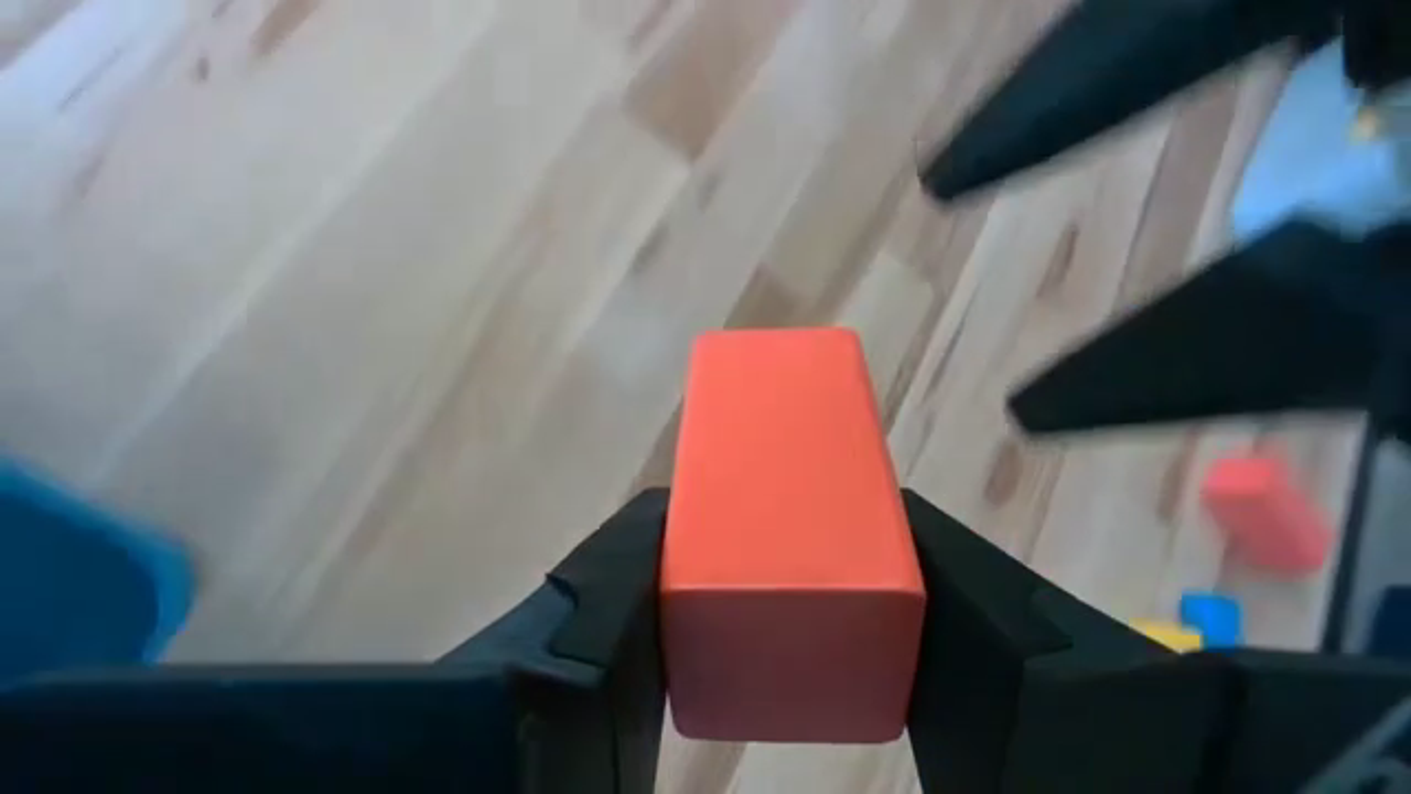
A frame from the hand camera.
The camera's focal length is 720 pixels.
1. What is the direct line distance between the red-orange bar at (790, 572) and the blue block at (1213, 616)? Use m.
0.381 m
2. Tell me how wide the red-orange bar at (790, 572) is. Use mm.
28 mm
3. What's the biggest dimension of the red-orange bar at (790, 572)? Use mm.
62 mm
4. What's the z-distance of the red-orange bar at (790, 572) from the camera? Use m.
0.079 m
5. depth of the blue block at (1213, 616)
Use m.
0.357 m
